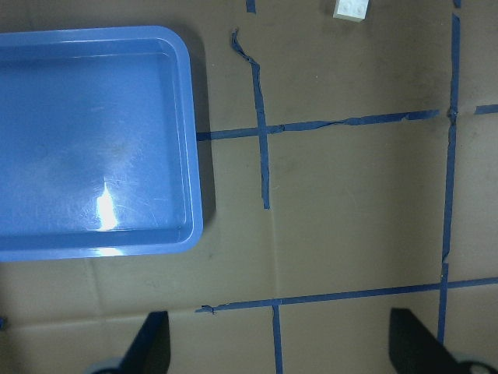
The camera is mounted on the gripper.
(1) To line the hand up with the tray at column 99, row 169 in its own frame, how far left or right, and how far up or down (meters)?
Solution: 0.203 left; 0.053 up
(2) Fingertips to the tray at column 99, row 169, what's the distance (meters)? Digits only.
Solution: 0.363
